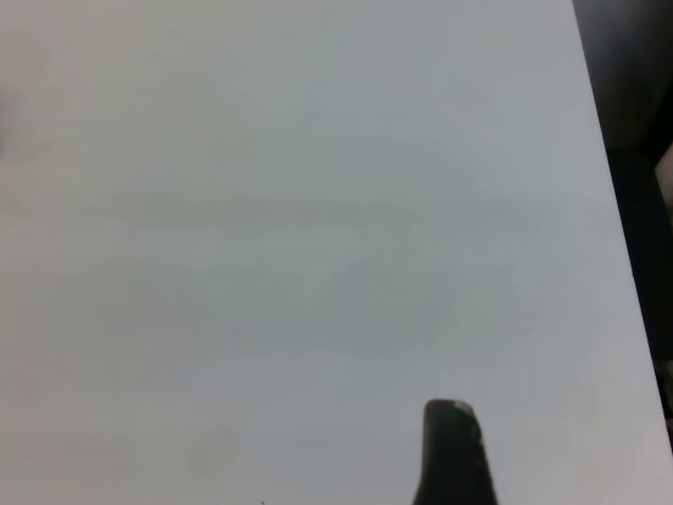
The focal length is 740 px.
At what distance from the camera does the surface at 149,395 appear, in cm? About 47.5 cm
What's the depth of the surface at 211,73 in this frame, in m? About 0.604 m
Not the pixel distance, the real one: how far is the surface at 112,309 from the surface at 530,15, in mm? About 428 mm
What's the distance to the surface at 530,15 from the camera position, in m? About 0.649 m
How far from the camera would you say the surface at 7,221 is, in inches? About 20.9 in
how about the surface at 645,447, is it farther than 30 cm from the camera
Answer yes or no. Yes
